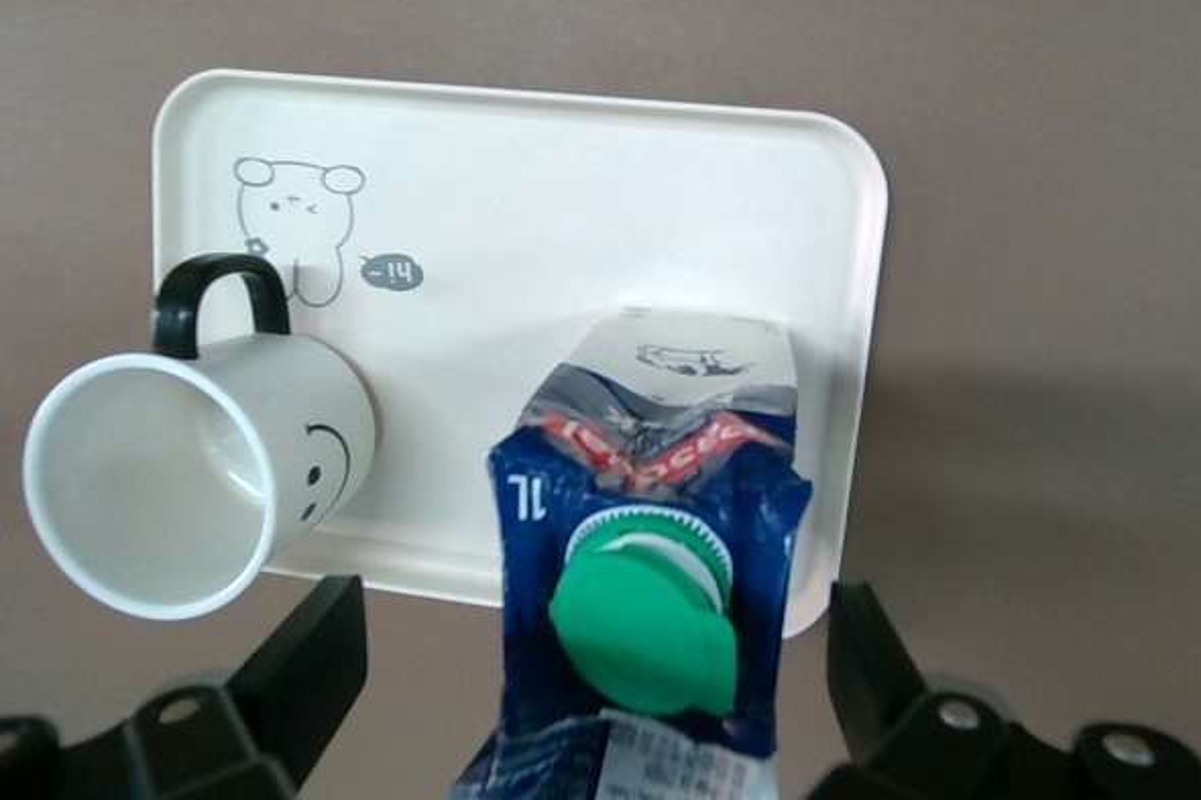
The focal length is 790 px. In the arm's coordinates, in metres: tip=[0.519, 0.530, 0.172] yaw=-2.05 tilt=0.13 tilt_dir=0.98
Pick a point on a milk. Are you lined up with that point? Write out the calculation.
Milk: at (652, 536)
Spot straight below the gripper: (604, 601)
Offset right in the image ≈ 0.013 m
Offset up in the image ≈ 0.023 m
Image right, in the arm's axes = (cos(yaw), sin(yaw)) = (cos(-2.05), sin(-2.05)) = (-0.461, -0.887)
Image up, in the arm's axes = (-sin(yaw), cos(yaw)) = (0.887, -0.461)
Move = offset right · image right + offset up · image up = 0.013 · (-0.461, -0.887) + 0.023 · (0.887, -0.461) = (0.014, -0.022) m
Target = tip + move = (0.519, 0.530) + (0.014, -0.022) = (0.533, 0.508) m
Length of the move = √(0.014² + (-0.022)²) = 0.026 m
Lined up (within 0.02 m)? 0.026 ≥ 0.02, so no
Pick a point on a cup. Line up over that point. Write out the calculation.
Cup: at (206, 475)
Spot straight below the gripper: (604, 601)
Offset right in the image ≈ -0.208 m
Offset up in the image ≈ -0.027 m, after correcting for the viewing angle (in raw pixels, the point is above the landing spot)
Image right, in the arm's axes = (cos(yaw), sin(yaw)) = (cos(-2.05), sin(-2.05)) = (-0.461, -0.887)
Image up, in the arm's axes = (-sin(yaw), cos(yaw)) = (0.887, -0.461)
Move = offset right · image right + offset up · image up = -0.208 · (-0.461, -0.887) + (-0.027) · (0.887, -0.461) = (0.072, 0.197) m
Target = tip + move = (0.519, 0.530) + (0.072, 0.197) = (0.591, 0.727) m
Length of the move = √(0.072² + 0.197²) = 0.210 m
Lined up already (within 0.02 m)? 0.210 ≥ 0.02, so no
